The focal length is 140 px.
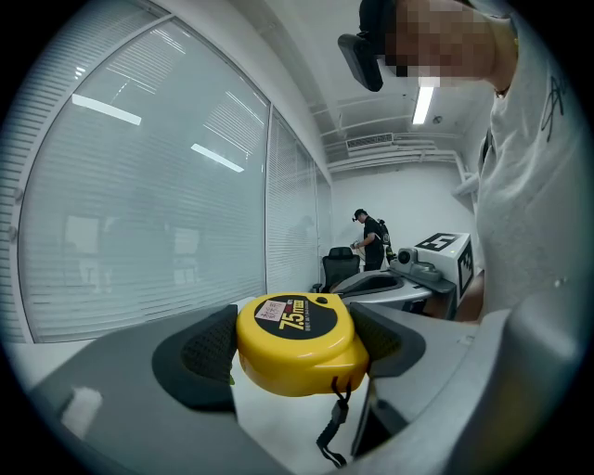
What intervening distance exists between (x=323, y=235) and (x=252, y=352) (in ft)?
6.90

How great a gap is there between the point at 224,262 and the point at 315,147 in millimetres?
2213

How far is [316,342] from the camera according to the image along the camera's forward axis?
68 mm

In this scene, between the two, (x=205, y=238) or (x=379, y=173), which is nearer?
(x=205, y=238)

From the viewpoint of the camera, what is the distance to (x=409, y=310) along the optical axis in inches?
4.29

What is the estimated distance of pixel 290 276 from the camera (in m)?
1.15

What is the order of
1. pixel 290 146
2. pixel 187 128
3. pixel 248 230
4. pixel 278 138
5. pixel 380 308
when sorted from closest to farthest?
pixel 380 308, pixel 187 128, pixel 248 230, pixel 278 138, pixel 290 146

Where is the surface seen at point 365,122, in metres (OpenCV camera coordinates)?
(1.112, -1.850, 1.759)

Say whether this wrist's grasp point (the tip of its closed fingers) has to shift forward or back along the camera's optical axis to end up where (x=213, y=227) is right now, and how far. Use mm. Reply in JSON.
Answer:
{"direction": "forward", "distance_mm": 465}

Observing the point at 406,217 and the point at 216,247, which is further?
the point at 406,217

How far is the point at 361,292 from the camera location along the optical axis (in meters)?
0.13

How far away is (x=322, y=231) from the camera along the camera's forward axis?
81.56 inches

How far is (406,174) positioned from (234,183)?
3.42 m

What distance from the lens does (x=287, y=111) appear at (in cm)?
123.5

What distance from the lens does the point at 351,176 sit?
2.89 metres

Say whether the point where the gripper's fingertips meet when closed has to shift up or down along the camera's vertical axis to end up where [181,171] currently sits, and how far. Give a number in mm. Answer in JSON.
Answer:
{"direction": "up", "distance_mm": 313}

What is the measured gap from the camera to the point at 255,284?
788mm

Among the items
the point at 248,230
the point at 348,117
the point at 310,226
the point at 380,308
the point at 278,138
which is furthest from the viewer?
the point at 348,117

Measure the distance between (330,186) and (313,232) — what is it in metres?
1.63

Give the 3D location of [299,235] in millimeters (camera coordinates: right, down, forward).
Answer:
(29, -18, 1347)

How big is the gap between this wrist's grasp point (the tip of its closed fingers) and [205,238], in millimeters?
582

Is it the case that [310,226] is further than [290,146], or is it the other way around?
[310,226]

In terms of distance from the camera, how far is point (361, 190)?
278.7 cm

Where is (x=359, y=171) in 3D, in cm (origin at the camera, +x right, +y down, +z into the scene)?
(142.7, -149.0, 283.6)

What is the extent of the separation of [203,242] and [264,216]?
0.44 m

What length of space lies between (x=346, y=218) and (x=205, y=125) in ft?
9.09

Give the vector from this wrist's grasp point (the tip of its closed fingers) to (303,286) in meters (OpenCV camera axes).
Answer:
(0.059, 0.437, 1.239)
